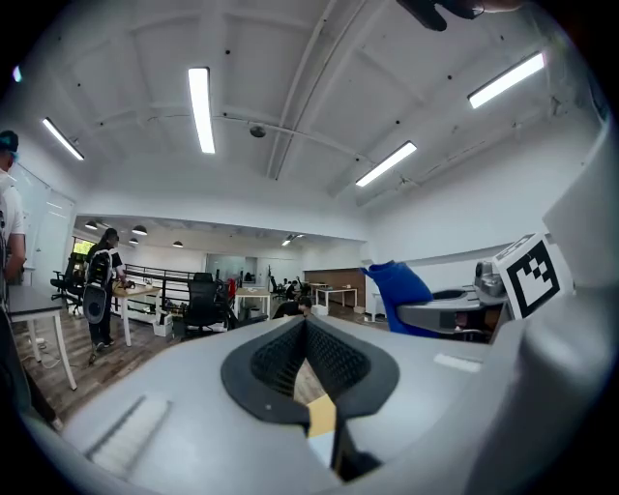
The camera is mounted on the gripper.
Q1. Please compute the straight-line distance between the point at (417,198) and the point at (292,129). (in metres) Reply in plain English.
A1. A straight line from the point at (417,198) to the point at (292,129) would be 3.09m long.

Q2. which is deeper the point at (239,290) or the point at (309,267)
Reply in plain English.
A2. For the point at (239,290) versus the point at (309,267), the deeper object is the point at (309,267).

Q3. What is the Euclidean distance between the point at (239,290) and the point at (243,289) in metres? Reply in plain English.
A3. A string stretched from the point at (239,290) to the point at (243,289) would measure 0.18m.

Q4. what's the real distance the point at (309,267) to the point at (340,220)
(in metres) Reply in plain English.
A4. Between the point at (309,267) and the point at (340,220), the distance is 3.33m.

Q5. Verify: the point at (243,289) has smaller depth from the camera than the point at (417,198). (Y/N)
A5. N

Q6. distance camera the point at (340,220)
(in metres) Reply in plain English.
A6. The distance from the camera to the point at (340,220) comes out to 3.82m.

